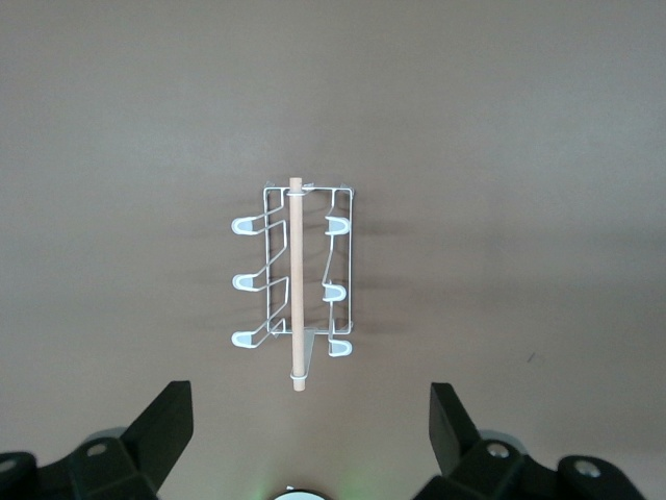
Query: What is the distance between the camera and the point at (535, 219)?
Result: 61.0 cm.
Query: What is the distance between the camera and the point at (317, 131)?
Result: 59.4 cm.
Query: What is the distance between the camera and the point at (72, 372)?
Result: 67.2 cm.
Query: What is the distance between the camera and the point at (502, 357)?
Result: 65.1 cm.
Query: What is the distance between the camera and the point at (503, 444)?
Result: 11.0 cm.
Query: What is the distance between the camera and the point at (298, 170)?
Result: 60.4 cm.
